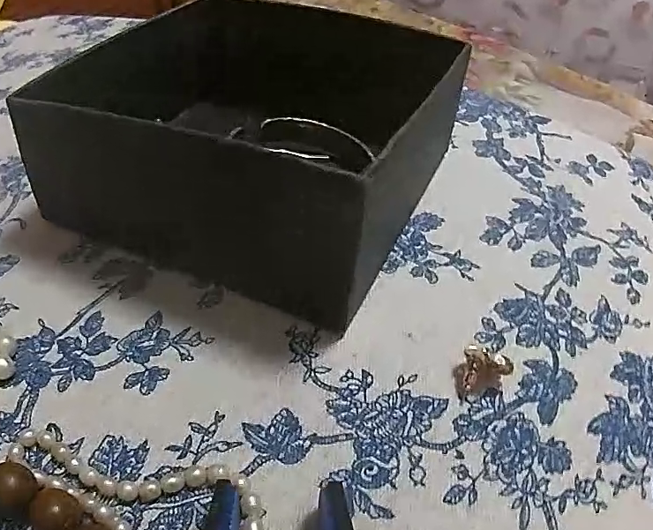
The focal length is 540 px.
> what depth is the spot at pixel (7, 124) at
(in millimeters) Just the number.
258
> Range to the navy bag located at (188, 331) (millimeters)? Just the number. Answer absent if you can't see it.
absent
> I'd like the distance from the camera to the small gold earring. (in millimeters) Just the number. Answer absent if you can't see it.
158
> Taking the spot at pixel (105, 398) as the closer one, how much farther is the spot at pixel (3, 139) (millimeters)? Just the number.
106
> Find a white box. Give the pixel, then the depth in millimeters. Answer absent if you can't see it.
absent
